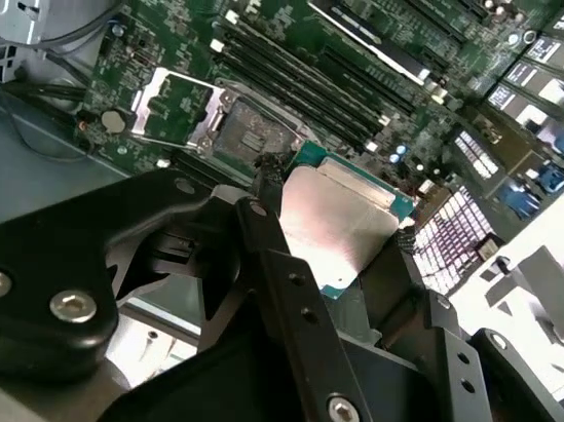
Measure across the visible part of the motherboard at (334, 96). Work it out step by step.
Physical size ≈ 34.0 cm
Opposite edges: (86, 96), (487, 96)
Size in pixels = 487 − 86 = 401 px
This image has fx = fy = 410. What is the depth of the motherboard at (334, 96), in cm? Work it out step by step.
Distance = focal length × physical size / size in pixels = 410 × 34.0 / 401 = 34.8 cm
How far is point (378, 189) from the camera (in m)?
0.137
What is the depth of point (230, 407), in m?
0.063
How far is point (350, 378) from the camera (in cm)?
6.9
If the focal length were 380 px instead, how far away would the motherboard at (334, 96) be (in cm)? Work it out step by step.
Distance = focal length × physical size / size in pixels = 380 × 34.0 / 401 = 32.2 cm
